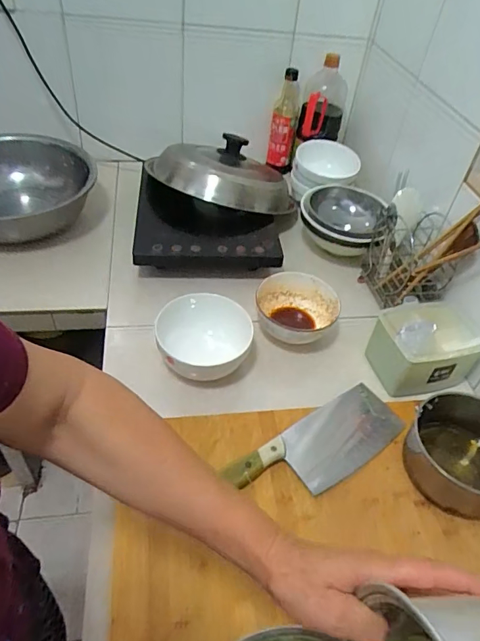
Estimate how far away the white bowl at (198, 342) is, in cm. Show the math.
Edge pixels: (154, 337), (253, 337)
Real span ≈ 15.8 cm
Apparent span = 253 - 154 = 99 px
Focal length ≈ 460 px
Distance from the camera = focal length × real span / apparent span = 460 × 15.8 / 99 = 73.4 cm
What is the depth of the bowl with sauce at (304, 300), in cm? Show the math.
Edge pixels: (256, 308), (340, 308)
Real span ≈ 14.7 cm
Apparent span = 340 - 256 = 84 px
Distance from the camera = focal length × real span / apparent span = 460 × 14.7 / 84 = 80.5 cm
